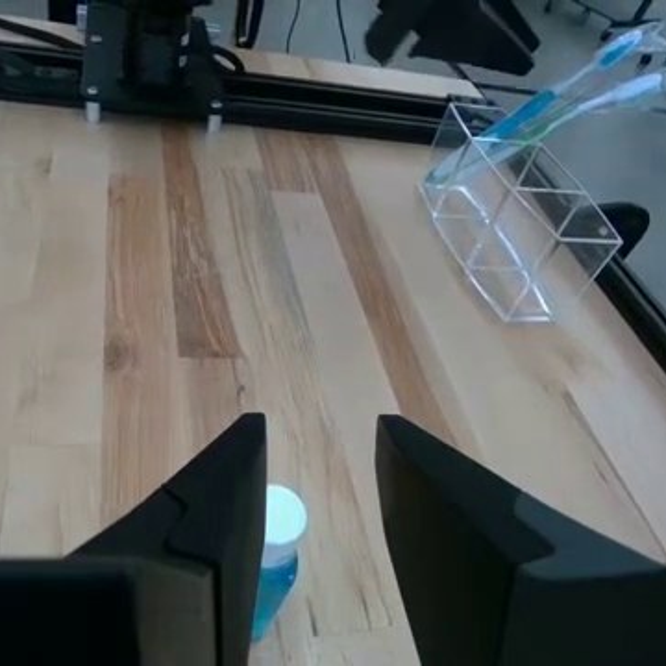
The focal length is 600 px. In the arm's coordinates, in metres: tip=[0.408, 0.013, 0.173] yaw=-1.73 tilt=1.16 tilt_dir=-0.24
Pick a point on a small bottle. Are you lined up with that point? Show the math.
Small bottle: pixel (283, 502)
Where the gripper would land if lowered vertically: below the picture
Error right in the picture ≈ 0.013 m
Error up in the picture ≈ 0.044 m
Picture right, in the arm's axes = (cos(yaw), sin(yaw)) = (cos(-1.73), sin(-1.73)) = (-0.159, -0.987)
Picture up, in the arm's axes = (-sin(yaw), cos(yaw)) = (0.987, -0.159)
Move = error right × picture right + error up × picture up = 0.013 × (-0.159, -0.987) + 0.044 × (0.987, -0.159) = (0.041, -0.020) m
Target = tip + move = (0.408, 0.013) + (0.041, -0.020) = (0.449, -0.007) m
Length of the move = √(0.041² + (-0.020)²) = 0.046 m
Lined up (within 0.02 m)? 0.046 ≥ 0.02, so no
